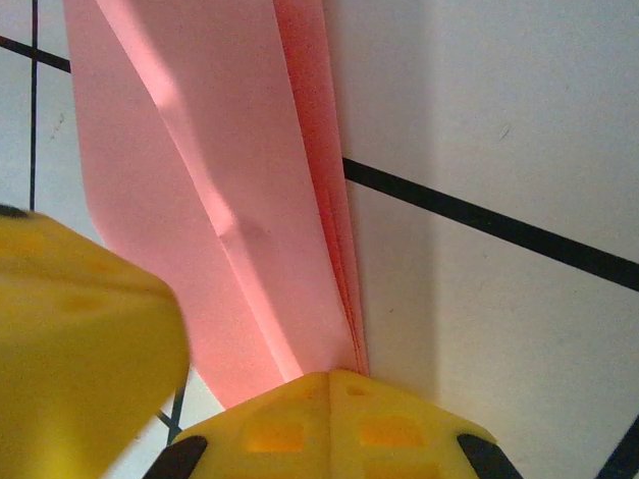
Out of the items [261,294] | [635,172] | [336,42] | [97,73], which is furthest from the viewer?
[97,73]

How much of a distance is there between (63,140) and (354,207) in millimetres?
119

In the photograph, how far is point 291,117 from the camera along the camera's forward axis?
8.7 cm

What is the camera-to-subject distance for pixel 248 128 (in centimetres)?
9.4

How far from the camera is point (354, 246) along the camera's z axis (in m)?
0.086

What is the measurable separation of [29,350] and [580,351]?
79 millimetres

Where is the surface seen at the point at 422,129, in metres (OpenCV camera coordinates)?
(0.019, -0.020, 0.075)

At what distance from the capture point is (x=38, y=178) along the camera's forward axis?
158 mm

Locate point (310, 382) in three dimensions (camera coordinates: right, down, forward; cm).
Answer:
(-0.2, 2.9, 8.2)

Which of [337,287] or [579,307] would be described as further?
[337,287]

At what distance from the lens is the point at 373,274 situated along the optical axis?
8.4cm

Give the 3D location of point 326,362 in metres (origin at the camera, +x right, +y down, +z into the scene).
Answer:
(0.002, 0.028, 0.092)

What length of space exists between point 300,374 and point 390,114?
63mm

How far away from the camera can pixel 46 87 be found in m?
0.144

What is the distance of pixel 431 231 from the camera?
76 millimetres

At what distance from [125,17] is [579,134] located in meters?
0.116

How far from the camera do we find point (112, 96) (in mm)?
123

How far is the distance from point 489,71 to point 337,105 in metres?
0.029

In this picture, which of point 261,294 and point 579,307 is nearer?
point 579,307

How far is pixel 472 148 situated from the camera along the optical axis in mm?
70

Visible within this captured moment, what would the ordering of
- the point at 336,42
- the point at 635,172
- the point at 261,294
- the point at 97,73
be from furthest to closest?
1. the point at 97,73
2. the point at 261,294
3. the point at 336,42
4. the point at 635,172

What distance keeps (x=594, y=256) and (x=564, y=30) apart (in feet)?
0.115

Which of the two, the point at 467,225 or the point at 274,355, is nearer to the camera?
the point at 467,225
